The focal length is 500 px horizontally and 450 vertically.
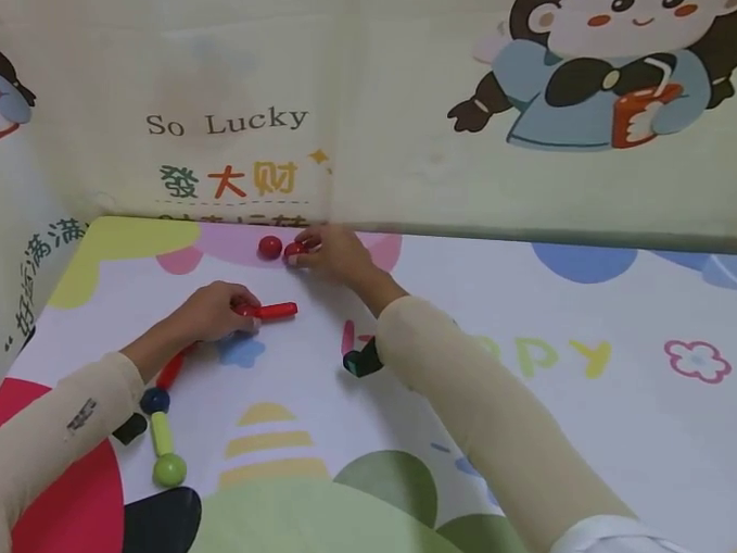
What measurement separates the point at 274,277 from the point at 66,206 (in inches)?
16.38

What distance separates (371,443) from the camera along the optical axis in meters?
0.563

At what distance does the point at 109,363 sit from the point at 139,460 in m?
0.163

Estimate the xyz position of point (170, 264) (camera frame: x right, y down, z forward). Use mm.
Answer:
(-282, -18, 686)

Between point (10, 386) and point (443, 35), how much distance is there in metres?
0.688

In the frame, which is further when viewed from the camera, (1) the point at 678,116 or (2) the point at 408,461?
(1) the point at 678,116

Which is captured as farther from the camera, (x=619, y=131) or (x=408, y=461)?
(x=619, y=131)

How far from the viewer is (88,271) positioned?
0.653 m

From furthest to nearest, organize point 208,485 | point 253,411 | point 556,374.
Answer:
point 556,374, point 253,411, point 208,485

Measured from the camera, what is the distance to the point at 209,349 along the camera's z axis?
0.608m

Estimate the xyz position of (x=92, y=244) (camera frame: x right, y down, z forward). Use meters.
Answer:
(-0.408, -0.052, 0.683)

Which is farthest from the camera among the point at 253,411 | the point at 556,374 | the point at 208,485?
the point at 556,374

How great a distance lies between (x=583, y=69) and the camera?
60.4 cm

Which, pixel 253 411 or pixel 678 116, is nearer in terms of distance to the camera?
pixel 253 411

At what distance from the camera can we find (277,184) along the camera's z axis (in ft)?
2.370

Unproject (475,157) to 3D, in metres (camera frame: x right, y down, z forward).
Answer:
(0.134, -0.172, 0.695)

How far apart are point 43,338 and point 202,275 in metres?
0.233

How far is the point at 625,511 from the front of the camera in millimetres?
370

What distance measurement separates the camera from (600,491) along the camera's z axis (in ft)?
1.221

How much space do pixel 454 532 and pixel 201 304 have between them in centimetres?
34.8

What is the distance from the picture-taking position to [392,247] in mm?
740

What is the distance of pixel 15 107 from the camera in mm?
593

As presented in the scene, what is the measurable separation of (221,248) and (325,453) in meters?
0.342
